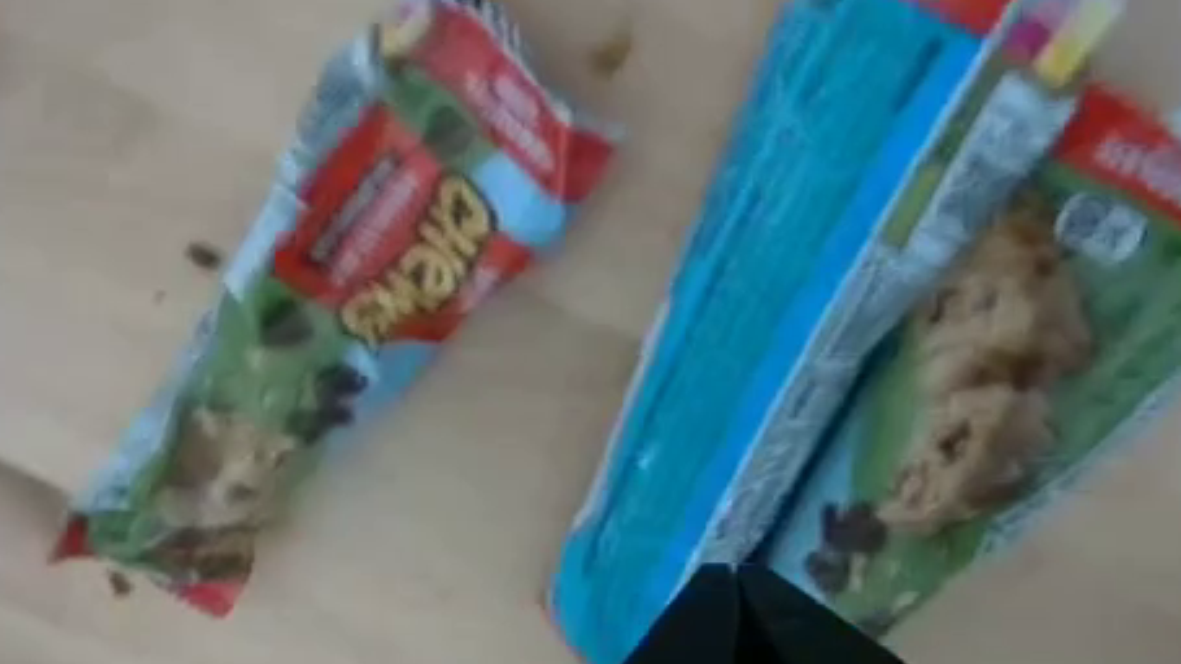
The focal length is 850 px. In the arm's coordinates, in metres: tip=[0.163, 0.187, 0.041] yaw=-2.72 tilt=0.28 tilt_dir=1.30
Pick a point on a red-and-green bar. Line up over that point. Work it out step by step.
Red-and-green bar: pixel (325, 268)
Where the gripper would land: (754, 471)
Gap right in the picture ≈ -0.072 m
Gap up in the picture ≈ 0.026 m
Picture right, in the arm's axes = (cos(yaw), sin(yaw)) = (cos(-2.72), sin(-2.72)) = (-0.912, -0.409)
Picture up, in the arm's axes = (-sin(yaw), cos(yaw)) = (0.409, -0.912)
Move = gap right × picture right + gap up × picture up = -0.072 × (-0.912, -0.409) + 0.026 × (0.409, -0.912) = (0.076, 0.006) m
Goal = tip + move = (0.163, 0.187) + (0.076, 0.006) = (0.239, 0.193) m
Length of the move = √(0.076² + 0.006²) = 0.076 m
Lined up before the move (within 0.02 m)? 0.076 ≥ 0.02, so no
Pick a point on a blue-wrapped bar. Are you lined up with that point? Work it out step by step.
Blue-wrapped bar: pixel (792, 320)
Where the gripper would land: (754, 471)
Gap right in the picture ≈ 0.003 m
Gap up in the picture ≈ 0.025 m
Picture right, in the arm's axes = (cos(yaw), sin(yaw)) = (cos(-2.72), sin(-2.72)) = (-0.912, -0.409)
Picture up, in the arm's axes = (-sin(yaw), cos(yaw)) = (0.409, -0.912)
Move = gap right × picture right + gap up × picture up = 0.003 × (-0.912, -0.409) + 0.025 × (0.409, -0.912) = (0.007, -0.024) m
Goal = tip + move = (0.163, 0.187) + (0.007, -0.024) = (0.170, 0.163) m
Length of the move = √(0.007² + (-0.024)²) = 0.025 m
Lined up (within 0.02 m)? 0.025 ≥ 0.02, so no
